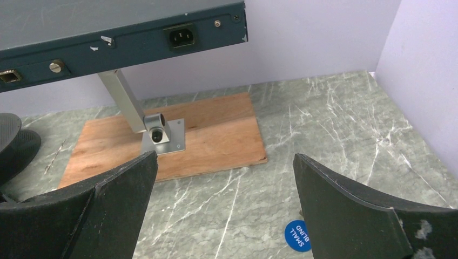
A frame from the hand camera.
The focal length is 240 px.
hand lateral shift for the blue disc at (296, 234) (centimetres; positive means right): 11
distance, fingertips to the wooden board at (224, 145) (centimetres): 36
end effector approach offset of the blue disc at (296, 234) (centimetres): 3
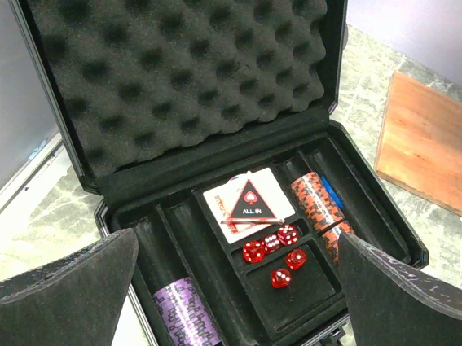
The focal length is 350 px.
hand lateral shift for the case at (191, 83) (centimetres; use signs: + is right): -5
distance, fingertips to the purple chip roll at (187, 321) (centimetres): 20
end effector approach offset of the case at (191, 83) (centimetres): 23
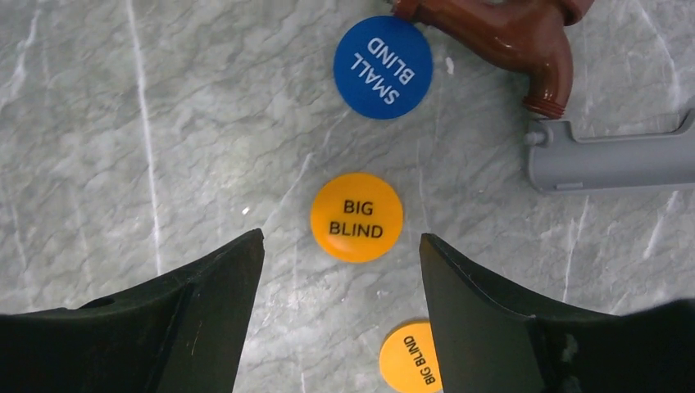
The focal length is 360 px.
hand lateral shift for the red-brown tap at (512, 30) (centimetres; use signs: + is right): 7
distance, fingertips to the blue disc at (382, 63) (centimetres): 9
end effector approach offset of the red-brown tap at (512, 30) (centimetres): 7
